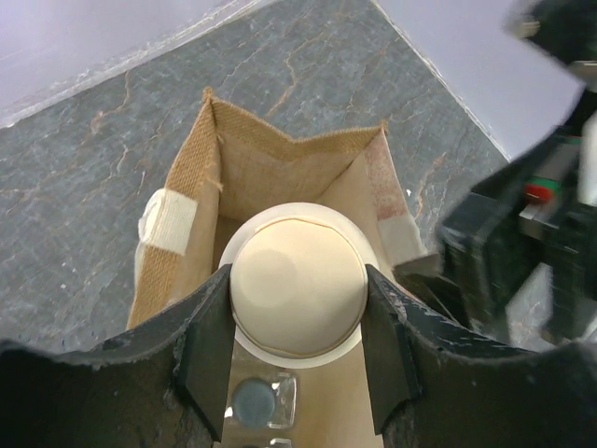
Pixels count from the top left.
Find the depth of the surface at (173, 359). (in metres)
Close to 0.072 metres.

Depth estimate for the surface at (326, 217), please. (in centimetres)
14.3 centimetres, roughly.

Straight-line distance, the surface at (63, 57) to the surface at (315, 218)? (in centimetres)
That's roughly 49.1 centimetres.

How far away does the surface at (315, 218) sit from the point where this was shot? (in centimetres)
Around 13.6 centimetres.

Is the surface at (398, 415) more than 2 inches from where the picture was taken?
Yep

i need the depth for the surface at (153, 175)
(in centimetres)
About 48.6 centimetres from the camera.

